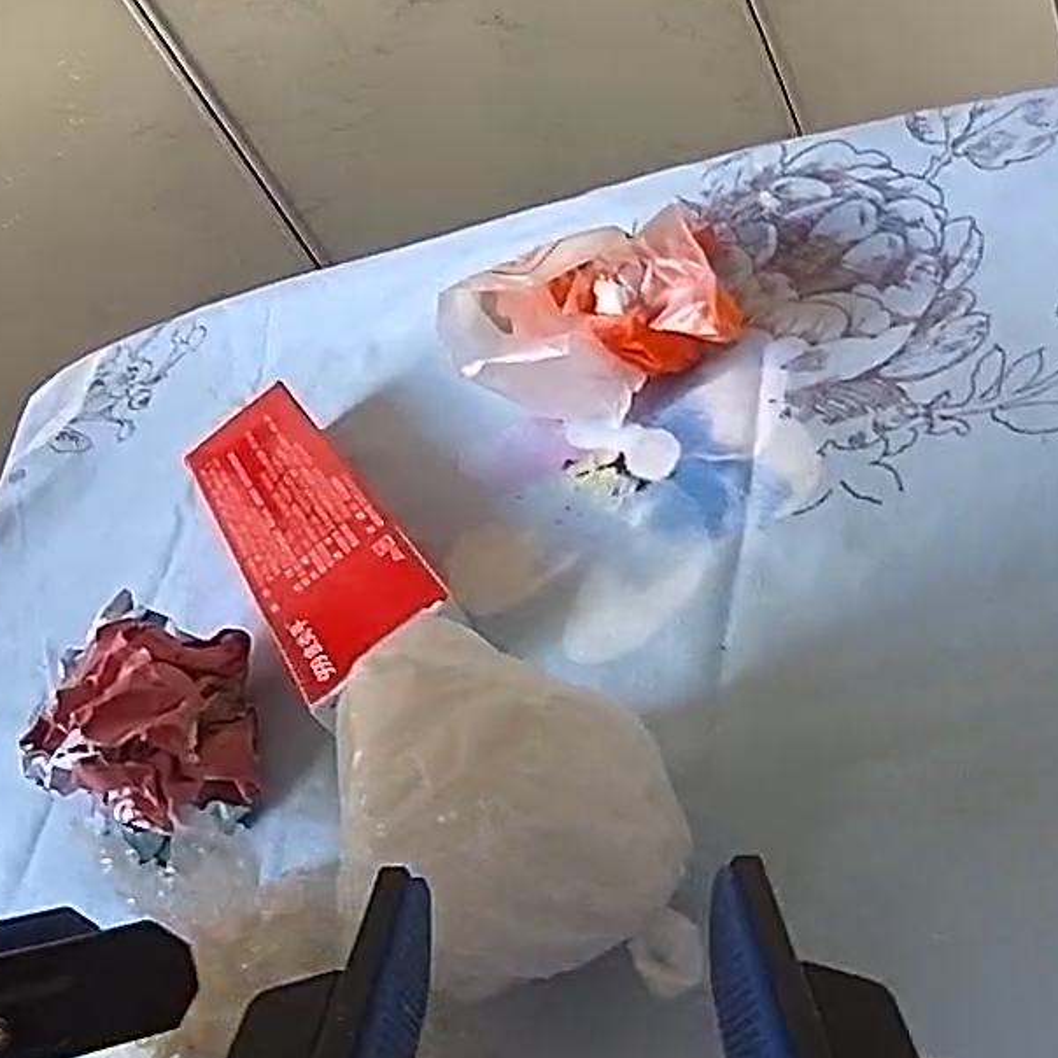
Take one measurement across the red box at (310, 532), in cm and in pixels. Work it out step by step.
True size ~ 3.9 cm
Edge pixels: (247, 583), (365, 489)
Size in pixels = sqrt((365 - 247)**2 + (583 - 489)**2) = 151 px
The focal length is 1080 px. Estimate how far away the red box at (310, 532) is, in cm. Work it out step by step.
Distance from the camera = focal length * true size / size in pixels = 1080 * 3.9 / 151 = 27.9 cm
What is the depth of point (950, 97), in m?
0.814
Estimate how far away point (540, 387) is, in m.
0.277
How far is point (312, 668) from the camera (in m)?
0.241
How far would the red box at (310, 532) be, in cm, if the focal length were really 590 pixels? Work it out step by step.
Distance from the camera = focal length * true size / size in pixels = 590 * 3.9 / 151 = 15.2 cm
